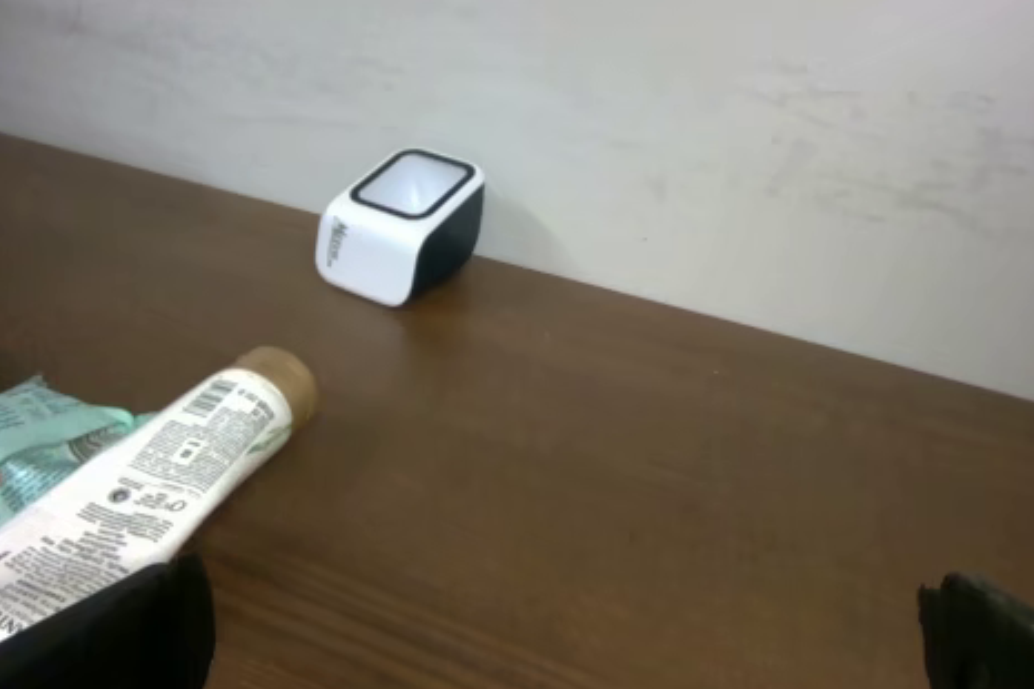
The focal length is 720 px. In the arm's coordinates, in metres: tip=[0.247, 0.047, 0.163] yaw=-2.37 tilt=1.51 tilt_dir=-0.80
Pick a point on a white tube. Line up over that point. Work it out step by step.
White tube: at (121, 514)
Spot straight below the gripper: below the image
Gap right in the image ≈ -0.153 m
Gap up in the image ≈ 0.149 m
Image right, in the arm's axes = (cos(yaw), sin(yaw)) = (cos(-2.37), sin(-2.37)) = (-0.717, -0.697)
Image up, in the arm's axes = (-sin(yaw), cos(yaw)) = (0.697, -0.717)
Move = gap right × image right + gap up × image up = -0.153 × (-0.717, -0.697) + 0.149 × (0.697, -0.717) = (0.214, 0.000) m
Target = tip + move = (0.247, 0.047) + (0.214, 0.000) = (0.461, 0.047) m
Distance to move = √(0.214² + 0.000²) = 0.214 m
Lined up to begin with (within 0.02 m)? 0.214 ≥ 0.02, so no
